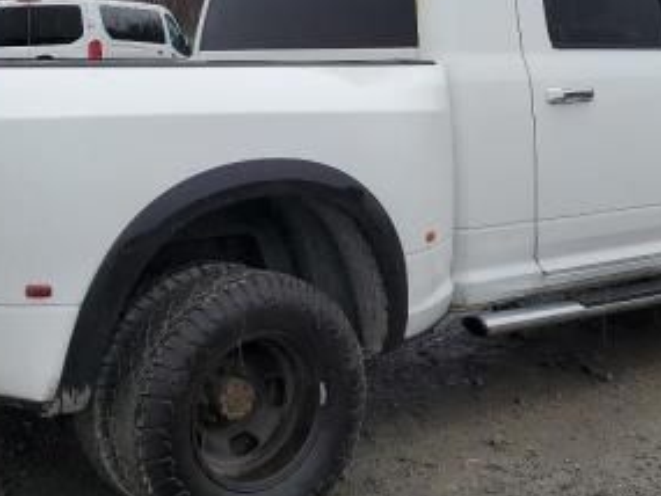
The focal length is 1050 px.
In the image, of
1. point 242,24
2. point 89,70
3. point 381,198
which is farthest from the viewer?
point 242,24

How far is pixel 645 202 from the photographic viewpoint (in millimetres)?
4369

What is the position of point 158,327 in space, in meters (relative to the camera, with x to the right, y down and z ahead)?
(-0.50, 0.23, 3.07)

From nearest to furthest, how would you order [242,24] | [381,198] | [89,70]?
[89,70], [381,198], [242,24]

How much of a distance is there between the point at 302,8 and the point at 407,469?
1889 millimetres

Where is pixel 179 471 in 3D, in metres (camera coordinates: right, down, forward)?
(-0.43, 0.64, 3.07)

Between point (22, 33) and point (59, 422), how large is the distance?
1382 centimetres

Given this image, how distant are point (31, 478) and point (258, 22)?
2076 mm

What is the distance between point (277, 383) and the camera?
3.42 metres

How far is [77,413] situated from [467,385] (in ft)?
6.82

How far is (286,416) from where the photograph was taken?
341 centimetres

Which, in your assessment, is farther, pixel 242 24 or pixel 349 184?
pixel 242 24

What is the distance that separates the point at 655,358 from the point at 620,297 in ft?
2.97

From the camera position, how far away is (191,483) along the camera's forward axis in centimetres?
310

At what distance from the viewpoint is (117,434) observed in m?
3.09

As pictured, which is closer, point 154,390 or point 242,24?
point 154,390

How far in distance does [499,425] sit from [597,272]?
734 mm

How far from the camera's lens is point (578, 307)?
163 inches

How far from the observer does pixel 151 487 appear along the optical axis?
9.98ft

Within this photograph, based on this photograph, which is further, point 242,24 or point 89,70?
point 242,24

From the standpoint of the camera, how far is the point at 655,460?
3877 millimetres

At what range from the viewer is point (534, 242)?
13.3 feet

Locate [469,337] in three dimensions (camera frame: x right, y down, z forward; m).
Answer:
(0.72, 0.46, 5.44)
